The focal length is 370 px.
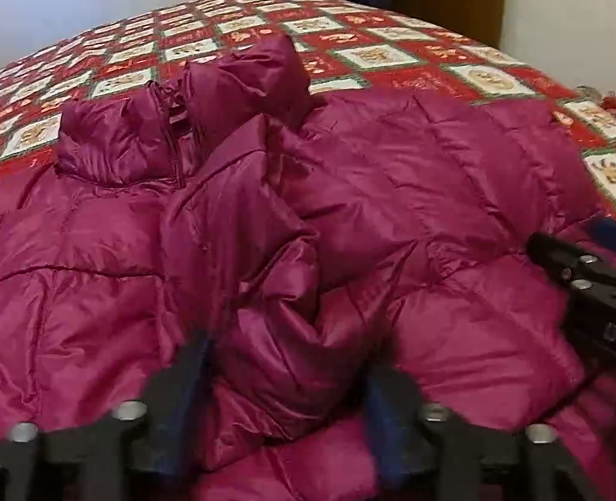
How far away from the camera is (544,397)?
10.7cm

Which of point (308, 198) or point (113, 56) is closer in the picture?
point (308, 198)

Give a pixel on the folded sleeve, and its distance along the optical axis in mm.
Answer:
(251, 261), 111 mm

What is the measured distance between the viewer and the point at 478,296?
14.2cm

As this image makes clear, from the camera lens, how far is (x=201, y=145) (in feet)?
0.667

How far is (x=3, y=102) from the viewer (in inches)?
17.63

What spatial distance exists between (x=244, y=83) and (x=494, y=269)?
0.174 meters

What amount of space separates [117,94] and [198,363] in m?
0.379

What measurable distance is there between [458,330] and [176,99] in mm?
190

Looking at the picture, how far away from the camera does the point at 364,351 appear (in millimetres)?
105

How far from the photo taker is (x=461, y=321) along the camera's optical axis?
134 millimetres

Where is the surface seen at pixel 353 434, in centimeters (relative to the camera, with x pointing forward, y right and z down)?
(10.4, 1.5, 5.6)

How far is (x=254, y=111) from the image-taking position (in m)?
0.214

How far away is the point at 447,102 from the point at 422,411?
237 millimetres

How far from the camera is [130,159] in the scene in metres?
0.206

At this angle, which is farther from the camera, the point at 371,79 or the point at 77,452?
the point at 371,79

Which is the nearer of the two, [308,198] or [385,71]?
[308,198]

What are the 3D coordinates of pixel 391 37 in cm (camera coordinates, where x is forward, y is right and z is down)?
(45.7, 12.3, -29.7)

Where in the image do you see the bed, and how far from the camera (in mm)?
(487, 76), 359 mm
